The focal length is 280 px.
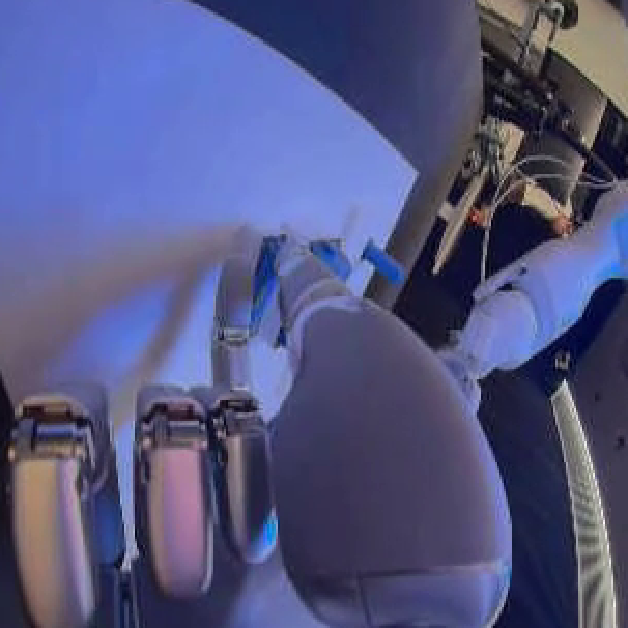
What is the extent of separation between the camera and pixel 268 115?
0.114 meters

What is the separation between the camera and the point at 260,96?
10.5cm

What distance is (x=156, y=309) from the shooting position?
4.36 inches

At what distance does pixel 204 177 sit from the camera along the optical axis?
0.102 m

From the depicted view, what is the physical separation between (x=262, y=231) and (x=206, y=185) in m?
0.046

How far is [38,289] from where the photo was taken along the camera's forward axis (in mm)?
61

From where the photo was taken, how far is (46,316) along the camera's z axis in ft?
0.219

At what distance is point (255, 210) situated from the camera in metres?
0.136

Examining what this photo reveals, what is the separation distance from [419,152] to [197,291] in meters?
0.294

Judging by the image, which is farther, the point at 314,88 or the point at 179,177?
the point at 314,88

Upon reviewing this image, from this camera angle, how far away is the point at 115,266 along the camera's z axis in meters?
0.085

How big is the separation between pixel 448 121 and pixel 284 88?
1.154 feet

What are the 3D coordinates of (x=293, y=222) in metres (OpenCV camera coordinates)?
(-0.012, -0.044, 0.168)

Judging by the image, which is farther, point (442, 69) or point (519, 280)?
point (519, 280)

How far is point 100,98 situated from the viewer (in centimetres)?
5.7

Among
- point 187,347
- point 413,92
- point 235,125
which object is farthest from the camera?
point 413,92

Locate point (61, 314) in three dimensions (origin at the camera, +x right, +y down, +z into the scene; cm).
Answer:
(-8.6, -0.3, 7.2)

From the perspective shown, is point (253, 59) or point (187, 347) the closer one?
point (253, 59)

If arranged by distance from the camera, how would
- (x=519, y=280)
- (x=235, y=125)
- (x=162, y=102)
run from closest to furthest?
(x=162, y=102) < (x=235, y=125) < (x=519, y=280)

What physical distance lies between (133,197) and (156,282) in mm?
33

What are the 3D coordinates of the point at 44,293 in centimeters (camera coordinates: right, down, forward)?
(-8.6, -0.8, 6.4)

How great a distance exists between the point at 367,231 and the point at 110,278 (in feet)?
0.777
